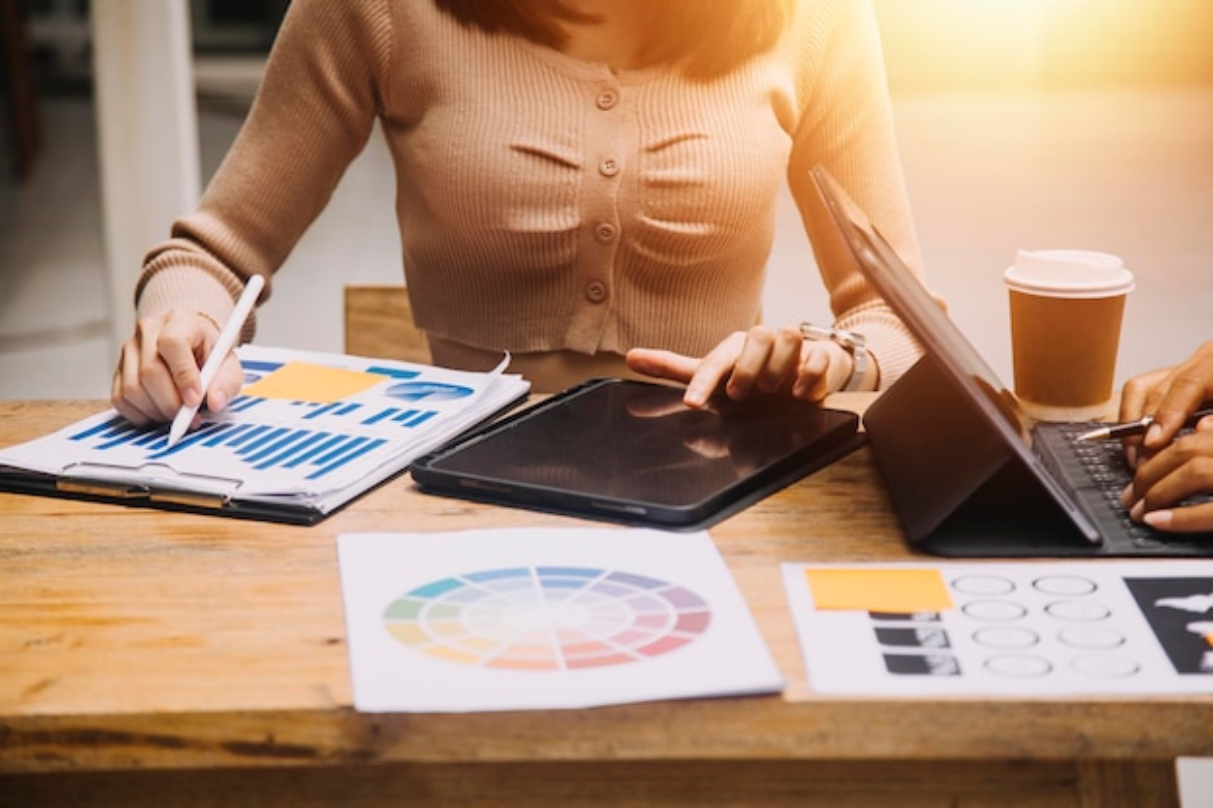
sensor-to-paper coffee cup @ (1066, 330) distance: 1.38 m
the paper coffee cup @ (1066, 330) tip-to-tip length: 0.11 m
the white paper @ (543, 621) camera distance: 1.08 m
